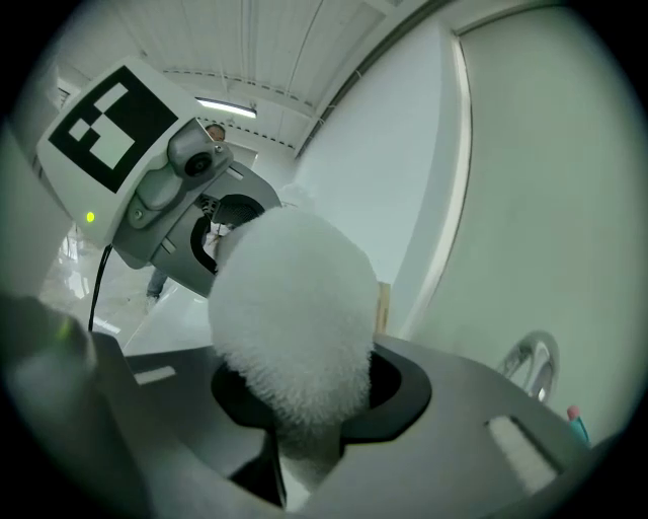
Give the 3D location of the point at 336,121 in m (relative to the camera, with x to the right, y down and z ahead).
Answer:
(0.122, -1.413, 1.304)

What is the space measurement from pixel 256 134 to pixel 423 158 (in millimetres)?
4419

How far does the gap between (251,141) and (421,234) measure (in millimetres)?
4556

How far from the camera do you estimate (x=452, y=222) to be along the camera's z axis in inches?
14.83

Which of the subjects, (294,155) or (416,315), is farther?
(294,155)

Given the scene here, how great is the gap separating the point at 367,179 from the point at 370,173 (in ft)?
0.094

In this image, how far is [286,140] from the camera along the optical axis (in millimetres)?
3169

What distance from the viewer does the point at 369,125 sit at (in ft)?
2.201

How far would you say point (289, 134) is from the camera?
9.402 ft

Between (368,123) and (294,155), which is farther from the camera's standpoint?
(294,155)

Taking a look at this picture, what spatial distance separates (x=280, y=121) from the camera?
2398 millimetres

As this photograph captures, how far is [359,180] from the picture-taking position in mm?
640

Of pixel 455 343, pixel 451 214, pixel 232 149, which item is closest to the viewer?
pixel 455 343

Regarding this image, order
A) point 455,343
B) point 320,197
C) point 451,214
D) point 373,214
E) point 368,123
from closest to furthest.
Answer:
point 455,343
point 451,214
point 373,214
point 368,123
point 320,197

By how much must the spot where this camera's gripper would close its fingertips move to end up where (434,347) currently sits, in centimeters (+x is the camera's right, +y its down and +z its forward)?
(32.5, 21.2, 24.2)

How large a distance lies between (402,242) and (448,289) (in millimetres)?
202

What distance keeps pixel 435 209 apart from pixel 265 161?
166.81 inches

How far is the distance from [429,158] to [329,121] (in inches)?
79.09

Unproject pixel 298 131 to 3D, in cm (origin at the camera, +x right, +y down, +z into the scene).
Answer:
(-55.7, -258.4, 265.1)

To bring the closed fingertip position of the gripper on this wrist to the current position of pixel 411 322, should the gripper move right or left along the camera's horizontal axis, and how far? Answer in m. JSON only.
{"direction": "right", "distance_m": 0.276}

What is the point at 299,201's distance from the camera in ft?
4.077

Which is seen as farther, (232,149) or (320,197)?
(232,149)

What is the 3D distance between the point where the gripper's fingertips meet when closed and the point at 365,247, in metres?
0.438

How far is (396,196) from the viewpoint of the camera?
0.425 m

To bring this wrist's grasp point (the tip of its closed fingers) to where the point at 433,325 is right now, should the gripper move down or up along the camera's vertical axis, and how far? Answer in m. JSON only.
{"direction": "down", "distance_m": 0.155}

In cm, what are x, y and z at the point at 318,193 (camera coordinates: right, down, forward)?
(-5.2, -49.1, 115.4)

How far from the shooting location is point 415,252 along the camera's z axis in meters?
0.362
